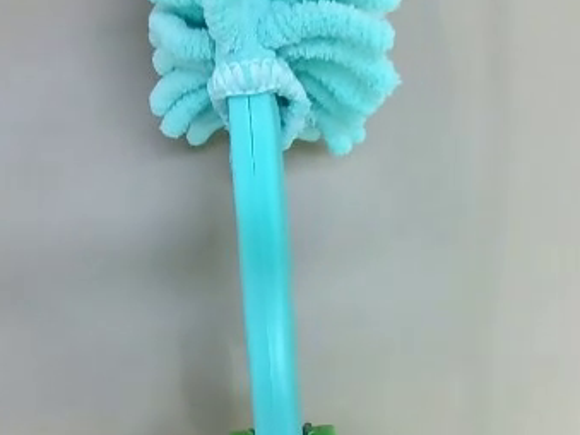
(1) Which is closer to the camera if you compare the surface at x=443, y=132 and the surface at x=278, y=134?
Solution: the surface at x=278, y=134
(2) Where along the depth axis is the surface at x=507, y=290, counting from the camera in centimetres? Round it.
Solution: 22 cm
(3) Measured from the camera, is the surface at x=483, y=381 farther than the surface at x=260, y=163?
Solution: yes
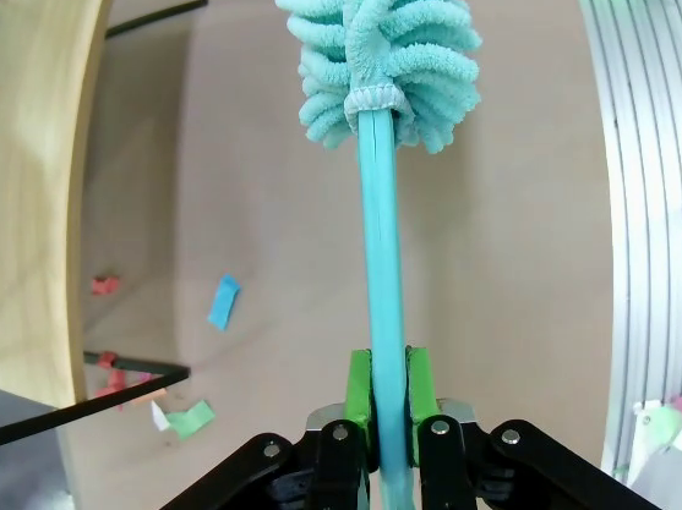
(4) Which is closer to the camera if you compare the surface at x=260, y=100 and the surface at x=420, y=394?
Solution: the surface at x=420, y=394
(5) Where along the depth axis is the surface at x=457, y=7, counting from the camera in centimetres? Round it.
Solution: 11 cm
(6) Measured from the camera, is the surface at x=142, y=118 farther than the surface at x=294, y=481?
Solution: yes
